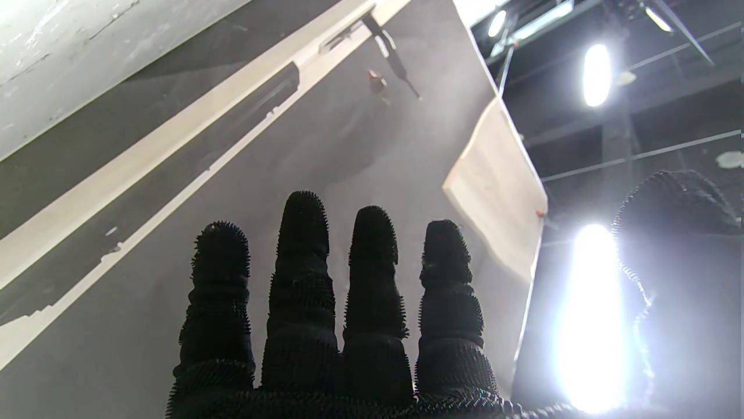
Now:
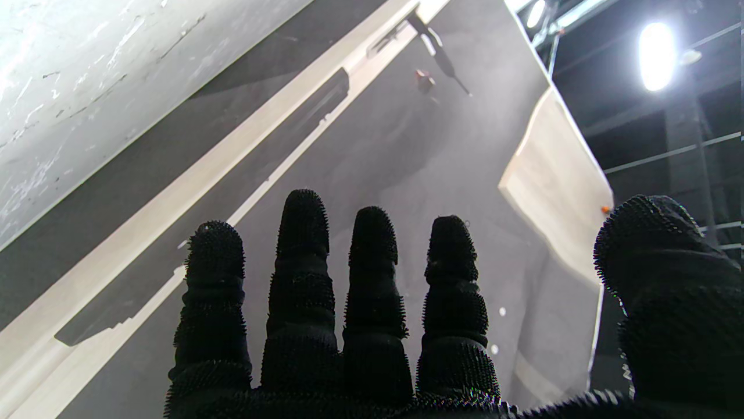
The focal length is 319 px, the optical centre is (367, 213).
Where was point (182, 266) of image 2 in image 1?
[111, 254]
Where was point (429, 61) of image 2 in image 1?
[381, 63]
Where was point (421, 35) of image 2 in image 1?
[375, 36]
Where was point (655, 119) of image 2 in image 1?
[593, 133]
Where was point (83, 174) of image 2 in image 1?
[0, 154]
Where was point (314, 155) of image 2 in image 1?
[259, 147]
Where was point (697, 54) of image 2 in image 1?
[632, 76]
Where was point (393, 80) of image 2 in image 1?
[344, 78]
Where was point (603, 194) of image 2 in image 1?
[539, 200]
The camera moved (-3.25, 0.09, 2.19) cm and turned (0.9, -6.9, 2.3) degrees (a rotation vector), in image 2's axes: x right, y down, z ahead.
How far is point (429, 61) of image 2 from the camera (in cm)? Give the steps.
Same point in image 1: (381, 63)
Lens distortion: small
With the camera's turn undone = (381, 63) rotated by (-0.9, 6.9, -2.3) degrees = (414, 66)
Disparity in x = 414 − 429 = -15 px
Pixels from centre = 414 − 367 = 47 px
Depth = (focal length × move right − pixels from centre × move ahead) ÷ disparity = (319 × (-3.25) − 47 × 2.19) ÷ (-15) = (-1036.75 − 102.93) ÷ (-15) = -1139.68 ÷ (-15) = 76.0 cm
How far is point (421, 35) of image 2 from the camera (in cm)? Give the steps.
Same point in image 1: (375, 36)
Lens distortion: small
With the camera's turn undone = (375, 36) rotated by (-0.9, 6.9, -2.3) degrees = (406, 40)
Disparity in x = 406 − 421 = -15 px
Pixels from centre = 406 − 367 = 39 px
Depth = (focal length × move right − pixels from centre × move ahead) ÷ disparity = (319 × (-3.25) − 39 × 2.19) ÷ (-15) = (-1036.75 − 85.41) ÷ (-15) = -1122.16 ÷ (-15) = 74.8 cm
